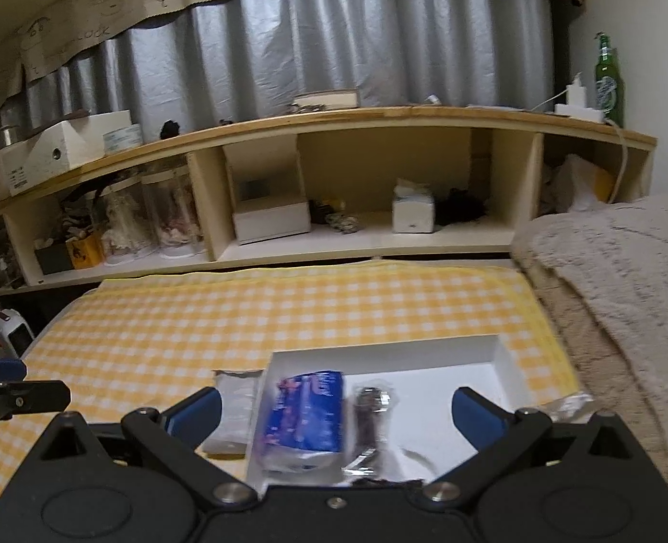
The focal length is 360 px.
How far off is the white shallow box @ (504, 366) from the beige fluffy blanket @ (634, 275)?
22.3 centimetres
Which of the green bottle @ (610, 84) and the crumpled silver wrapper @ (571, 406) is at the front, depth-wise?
the crumpled silver wrapper
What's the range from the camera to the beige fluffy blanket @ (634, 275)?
34.2 centimetres
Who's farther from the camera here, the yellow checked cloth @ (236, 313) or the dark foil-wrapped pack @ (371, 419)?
the yellow checked cloth
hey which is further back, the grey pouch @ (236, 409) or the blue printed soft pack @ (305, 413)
the grey pouch
